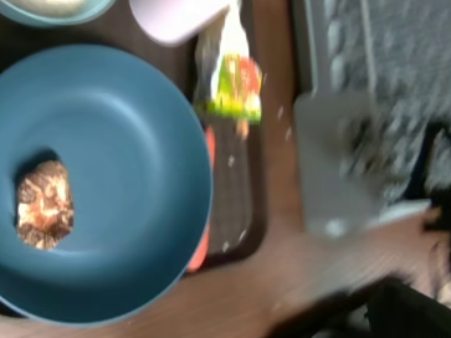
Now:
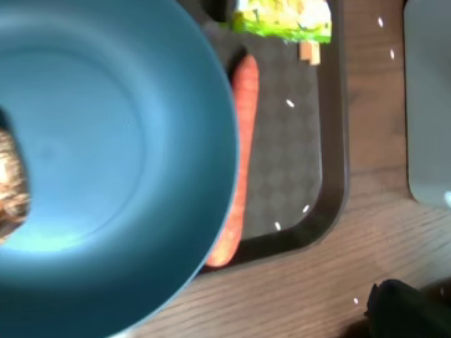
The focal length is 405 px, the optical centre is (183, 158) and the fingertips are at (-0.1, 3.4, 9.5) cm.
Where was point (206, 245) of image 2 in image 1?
[190, 252]
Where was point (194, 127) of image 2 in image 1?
[181, 171]
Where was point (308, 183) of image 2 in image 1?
[243, 216]
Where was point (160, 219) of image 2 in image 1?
[157, 236]
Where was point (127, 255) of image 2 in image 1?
[134, 261]
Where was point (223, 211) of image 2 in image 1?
[201, 228]
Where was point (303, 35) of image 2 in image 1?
[244, 116]
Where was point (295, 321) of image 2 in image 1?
[239, 321]
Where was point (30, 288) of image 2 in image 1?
[72, 282]
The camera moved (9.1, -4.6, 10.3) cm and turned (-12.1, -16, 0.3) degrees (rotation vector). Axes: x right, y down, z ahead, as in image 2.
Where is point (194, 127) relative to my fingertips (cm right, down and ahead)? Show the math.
In image 1: (181, 171)
Lens distortion: small
Corrected for the turn = (181, 171) rotated by (12.1, 16, -0.3) degrees = (298, 83)
Shift in x = 298 - 194 = 104 px
Pixels from centre = 298 - 183 = 115 px
Depth = (focal length * move right - pixels from centre * move ahead) / shift = (405 * 9.1 - 115 * 10.3) / 104 = (3685.5 - 1184.5) / 104 = 2501 / 104 = 24.0 cm
Right of the camera = (x - centre x) * depth / focal length = (194 - 183) * 24.0 / 405 = 0.7 cm
Down from the camera = (y - centre y) * depth / focal length = (127 - 158) * 24.0 / 405 = -1.8 cm
Offset = (right, down, depth) - fingertips = (0.7, -1.8, 24.0) - (-0.1, 3.4, 9.5) = (0.8, -5.2, 14.5) cm
Between the fingers? no
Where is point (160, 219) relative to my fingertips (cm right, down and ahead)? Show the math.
In image 1: (157, 236)
Lens distortion: small
Corrected for the turn = (157, 236) rotated by (12.1, 16, -0.3) degrees = (272, 150)
Shift in x = 272 - 160 = 112 px
Pixels from centre = 272 - 183 = 89 px
Depth = (focal length * move right - pixels from centre * move ahead) / shift = (405 * 9.1 - 89 * 10.3) / 112 = (3685.5 - 916.7) / 112 = 2768.8 / 112 = 24.7 cm
Right of the camera = (x - centre x) * depth / focal length = (160 - 183) * 24.7 / 405 = -1.4 cm
Down from the camera = (y - centre y) * depth / focal length = (219 - 158) * 24.7 / 405 = 3.7 cm
Offset = (right, down, depth) - fingertips = (-1.4, 3.7, 24.7) - (-0.1, 3.4, 9.5) = (-1.3, 0.3, 15.2) cm
Between the fingers? no
